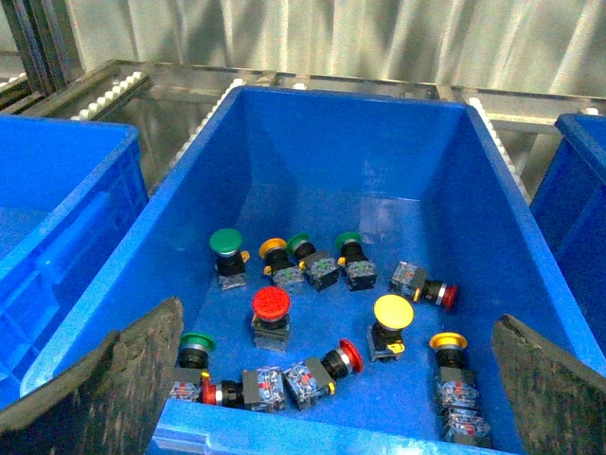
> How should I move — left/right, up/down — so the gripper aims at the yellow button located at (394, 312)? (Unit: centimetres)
8.7 centimetres right; 20.1 centimetres down.
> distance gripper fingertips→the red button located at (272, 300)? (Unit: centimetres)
~30.2 centimetres.
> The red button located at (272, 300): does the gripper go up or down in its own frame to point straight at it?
Down.
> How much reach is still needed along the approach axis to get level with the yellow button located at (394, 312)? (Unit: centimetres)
~22.4 centimetres.
